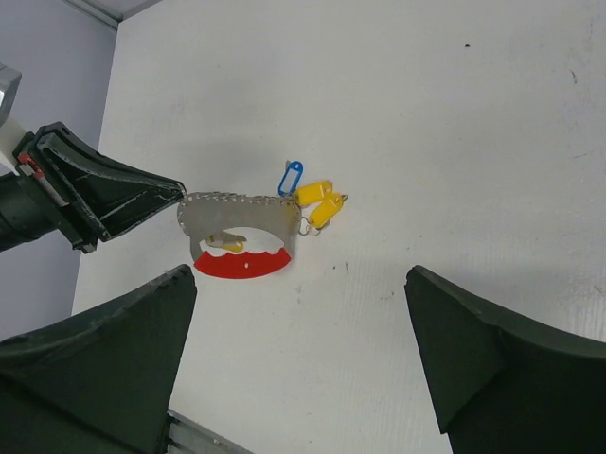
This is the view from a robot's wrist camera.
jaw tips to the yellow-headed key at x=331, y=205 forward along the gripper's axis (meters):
0.204
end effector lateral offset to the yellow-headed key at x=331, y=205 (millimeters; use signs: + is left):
-32
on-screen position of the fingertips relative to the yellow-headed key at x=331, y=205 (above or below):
below
